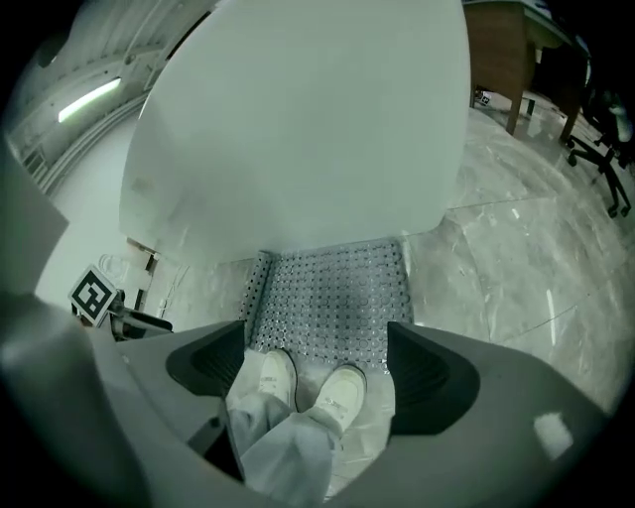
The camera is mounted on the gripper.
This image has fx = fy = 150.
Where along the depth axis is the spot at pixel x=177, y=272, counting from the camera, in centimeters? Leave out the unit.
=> 105.9
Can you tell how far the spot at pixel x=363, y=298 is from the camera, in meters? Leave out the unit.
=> 0.376
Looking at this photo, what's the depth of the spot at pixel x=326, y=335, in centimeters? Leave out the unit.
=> 37.2
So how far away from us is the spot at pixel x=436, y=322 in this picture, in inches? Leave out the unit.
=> 11.0
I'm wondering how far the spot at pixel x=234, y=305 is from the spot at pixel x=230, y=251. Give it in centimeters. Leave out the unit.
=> 23.3
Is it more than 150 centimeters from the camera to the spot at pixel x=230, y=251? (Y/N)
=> N
